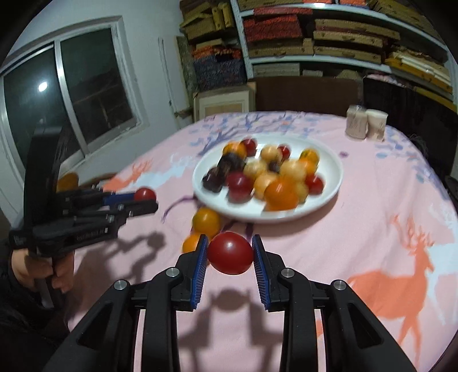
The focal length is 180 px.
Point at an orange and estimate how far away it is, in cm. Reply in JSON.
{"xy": [205, 220], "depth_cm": 21.7}
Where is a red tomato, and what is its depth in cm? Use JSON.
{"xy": [229, 253], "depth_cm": 10.3}
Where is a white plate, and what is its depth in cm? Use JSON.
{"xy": [329, 171], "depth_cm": 26.4}
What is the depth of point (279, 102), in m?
1.228
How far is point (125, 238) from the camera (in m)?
0.249
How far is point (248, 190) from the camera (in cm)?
25.0
